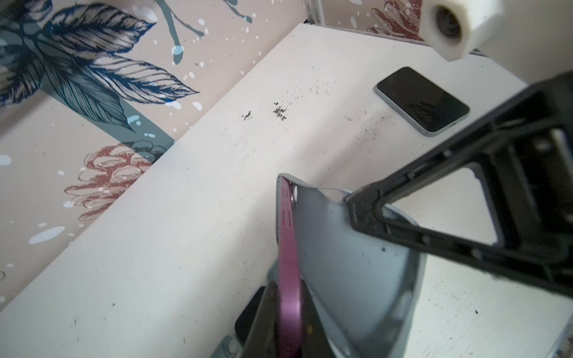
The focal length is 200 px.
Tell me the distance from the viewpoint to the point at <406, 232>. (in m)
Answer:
0.089
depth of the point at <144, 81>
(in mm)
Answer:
485
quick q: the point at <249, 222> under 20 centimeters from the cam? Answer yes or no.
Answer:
no
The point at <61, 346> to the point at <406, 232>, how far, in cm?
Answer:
63.5
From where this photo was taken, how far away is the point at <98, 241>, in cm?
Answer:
49.3
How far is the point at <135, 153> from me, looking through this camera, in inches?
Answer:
21.3
